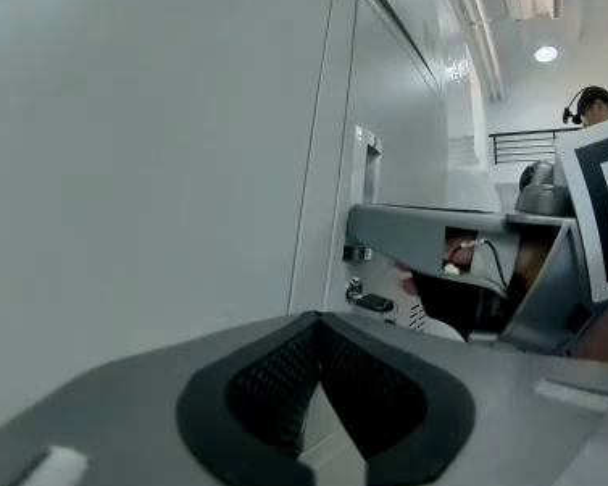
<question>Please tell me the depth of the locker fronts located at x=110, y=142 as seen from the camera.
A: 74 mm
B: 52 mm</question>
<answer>A: 74 mm</answer>
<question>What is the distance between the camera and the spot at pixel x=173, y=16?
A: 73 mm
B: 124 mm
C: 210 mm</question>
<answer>A: 73 mm</answer>
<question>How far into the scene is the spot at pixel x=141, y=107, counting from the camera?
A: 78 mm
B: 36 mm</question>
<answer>A: 78 mm</answer>
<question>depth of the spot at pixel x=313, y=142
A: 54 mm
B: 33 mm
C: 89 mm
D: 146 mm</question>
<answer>D: 146 mm</answer>
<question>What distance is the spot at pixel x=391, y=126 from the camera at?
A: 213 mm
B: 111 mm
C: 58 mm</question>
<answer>A: 213 mm</answer>
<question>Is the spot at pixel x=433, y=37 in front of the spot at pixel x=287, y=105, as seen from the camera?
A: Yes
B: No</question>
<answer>B: No</answer>
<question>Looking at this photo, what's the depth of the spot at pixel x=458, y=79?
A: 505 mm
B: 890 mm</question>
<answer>A: 505 mm</answer>
